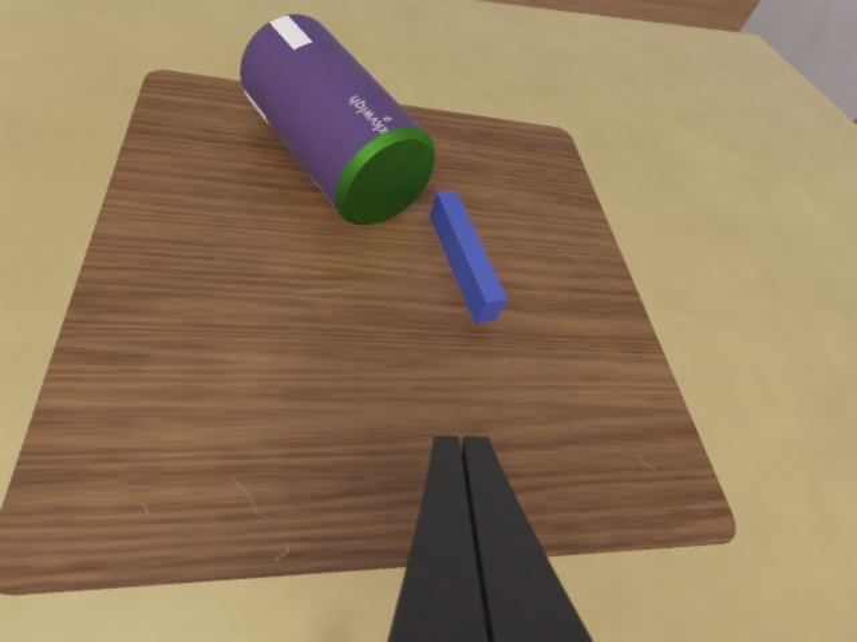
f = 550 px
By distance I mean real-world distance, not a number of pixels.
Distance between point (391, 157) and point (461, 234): 59 millimeters
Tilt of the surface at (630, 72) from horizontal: 0 degrees
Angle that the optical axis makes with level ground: 51 degrees
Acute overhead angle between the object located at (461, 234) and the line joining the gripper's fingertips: 72 degrees
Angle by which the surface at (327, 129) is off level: 51 degrees
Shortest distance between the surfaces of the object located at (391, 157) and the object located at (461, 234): 8 millimeters
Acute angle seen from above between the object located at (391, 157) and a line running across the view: 54 degrees
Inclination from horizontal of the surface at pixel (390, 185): 90 degrees
